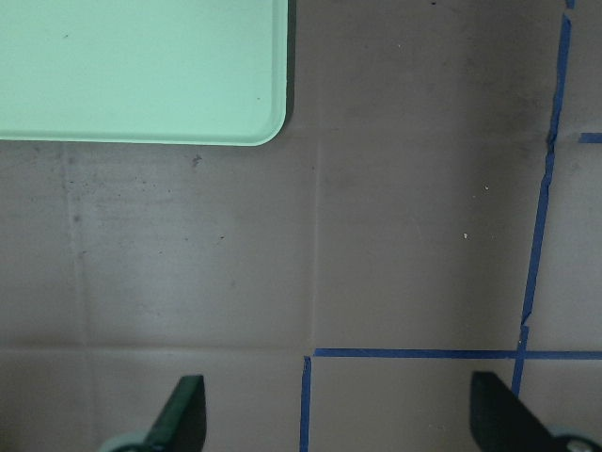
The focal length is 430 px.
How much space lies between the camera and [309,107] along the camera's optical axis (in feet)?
1.40

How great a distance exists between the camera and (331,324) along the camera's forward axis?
1.561 ft

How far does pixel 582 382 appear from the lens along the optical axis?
1.630 ft

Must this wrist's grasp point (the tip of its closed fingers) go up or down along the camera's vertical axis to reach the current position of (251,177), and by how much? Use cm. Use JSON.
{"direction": "up", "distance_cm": 10.6}

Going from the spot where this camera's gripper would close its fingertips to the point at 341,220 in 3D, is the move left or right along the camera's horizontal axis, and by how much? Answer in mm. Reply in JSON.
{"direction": "right", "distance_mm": 26}

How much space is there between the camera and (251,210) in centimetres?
44.7

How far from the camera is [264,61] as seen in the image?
41.5 centimetres

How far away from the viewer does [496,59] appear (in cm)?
41.7

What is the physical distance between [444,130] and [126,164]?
319 millimetres

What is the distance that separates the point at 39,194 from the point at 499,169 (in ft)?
1.54

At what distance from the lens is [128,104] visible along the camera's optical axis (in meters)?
0.42

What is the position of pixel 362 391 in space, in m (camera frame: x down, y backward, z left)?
(0.191, -0.494, -0.063)

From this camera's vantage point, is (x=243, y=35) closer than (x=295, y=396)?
Yes

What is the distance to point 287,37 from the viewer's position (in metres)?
0.41

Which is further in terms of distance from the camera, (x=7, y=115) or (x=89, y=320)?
(x=89, y=320)

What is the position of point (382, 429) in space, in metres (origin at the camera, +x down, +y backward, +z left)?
(0.241, -0.506, -0.088)

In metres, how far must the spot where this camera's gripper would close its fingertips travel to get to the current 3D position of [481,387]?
0.05

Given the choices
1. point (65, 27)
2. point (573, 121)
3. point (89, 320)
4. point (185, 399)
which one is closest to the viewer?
point (185, 399)

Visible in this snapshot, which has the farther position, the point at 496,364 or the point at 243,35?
the point at 496,364

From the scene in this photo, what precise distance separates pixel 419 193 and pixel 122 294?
0.33 m

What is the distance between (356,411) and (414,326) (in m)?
0.12

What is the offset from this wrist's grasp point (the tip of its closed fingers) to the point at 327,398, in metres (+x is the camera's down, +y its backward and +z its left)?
(0.140, -0.336, -0.013)

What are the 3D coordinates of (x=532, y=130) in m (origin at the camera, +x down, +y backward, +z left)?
(-0.092, -0.432, -0.225)

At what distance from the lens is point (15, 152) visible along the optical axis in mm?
432

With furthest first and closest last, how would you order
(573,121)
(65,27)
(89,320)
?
(89,320), (573,121), (65,27)

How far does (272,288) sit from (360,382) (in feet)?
0.49

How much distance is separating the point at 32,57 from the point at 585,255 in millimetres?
592
